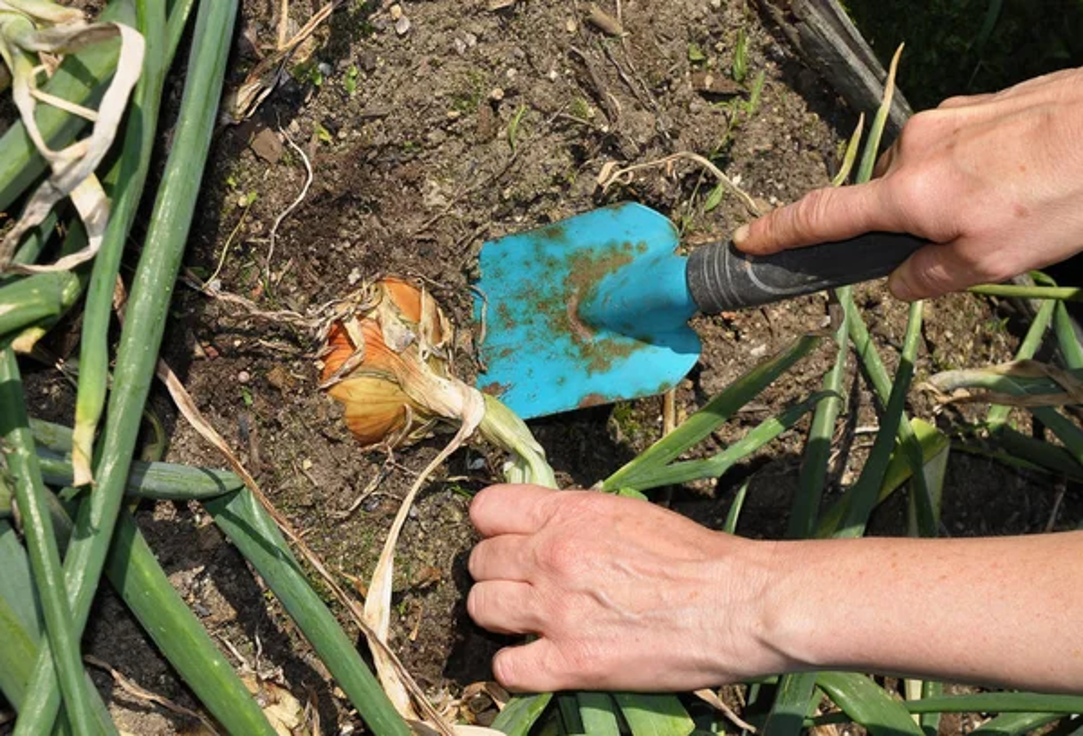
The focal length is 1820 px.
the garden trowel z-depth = 30.0 inches.
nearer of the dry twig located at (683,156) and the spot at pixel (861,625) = The spot at pixel (861,625).
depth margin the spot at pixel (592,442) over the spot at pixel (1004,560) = 7.9 inches.
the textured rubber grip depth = 27.3 inches.
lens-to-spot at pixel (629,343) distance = 30.7 inches.
